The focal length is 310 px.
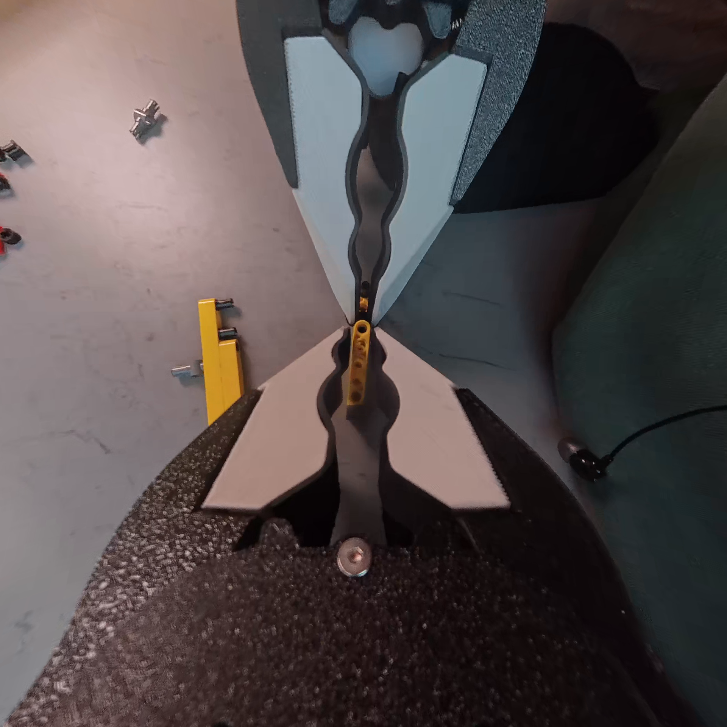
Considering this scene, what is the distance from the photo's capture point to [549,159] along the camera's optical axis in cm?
17.9

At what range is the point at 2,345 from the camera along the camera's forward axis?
0.150m

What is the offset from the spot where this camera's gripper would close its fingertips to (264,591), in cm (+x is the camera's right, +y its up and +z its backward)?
(-1.6, -5.0, 10.5)

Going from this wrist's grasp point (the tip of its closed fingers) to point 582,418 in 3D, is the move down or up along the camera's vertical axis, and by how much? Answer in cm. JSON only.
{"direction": "down", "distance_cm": 4.2}

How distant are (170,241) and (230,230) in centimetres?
3.3

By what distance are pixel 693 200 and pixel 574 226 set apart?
0.082 meters

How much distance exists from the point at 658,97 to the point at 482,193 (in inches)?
6.04

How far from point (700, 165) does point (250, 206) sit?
0.206 metres

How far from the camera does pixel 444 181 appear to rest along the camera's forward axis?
114 millimetres

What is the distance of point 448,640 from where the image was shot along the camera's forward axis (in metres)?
0.043

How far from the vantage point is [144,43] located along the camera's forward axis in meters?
0.197

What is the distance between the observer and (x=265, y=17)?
9.1 centimetres

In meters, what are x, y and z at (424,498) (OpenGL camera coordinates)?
(0.013, -0.029, -0.066)

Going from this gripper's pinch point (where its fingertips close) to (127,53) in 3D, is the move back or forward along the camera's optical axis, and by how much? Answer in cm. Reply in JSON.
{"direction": "forward", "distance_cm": 4.2}

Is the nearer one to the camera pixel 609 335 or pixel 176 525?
pixel 176 525

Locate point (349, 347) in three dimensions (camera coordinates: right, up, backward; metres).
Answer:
(-0.007, 0.007, -0.140)

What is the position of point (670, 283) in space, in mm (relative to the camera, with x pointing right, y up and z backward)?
(120, 31, -119)

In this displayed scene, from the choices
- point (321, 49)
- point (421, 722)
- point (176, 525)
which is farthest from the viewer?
point (321, 49)

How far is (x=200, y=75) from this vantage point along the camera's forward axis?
0.195 metres

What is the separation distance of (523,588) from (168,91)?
29.0 cm

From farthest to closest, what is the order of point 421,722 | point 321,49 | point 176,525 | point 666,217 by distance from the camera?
1. point 666,217
2. point 321,49
3. point 176,525
4. point 421,722

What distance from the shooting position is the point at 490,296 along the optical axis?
0.178 meters

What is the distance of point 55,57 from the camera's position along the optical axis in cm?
18.9

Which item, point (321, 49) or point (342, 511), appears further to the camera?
point (342, 511)

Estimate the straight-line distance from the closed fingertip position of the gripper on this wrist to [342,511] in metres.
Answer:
0.086
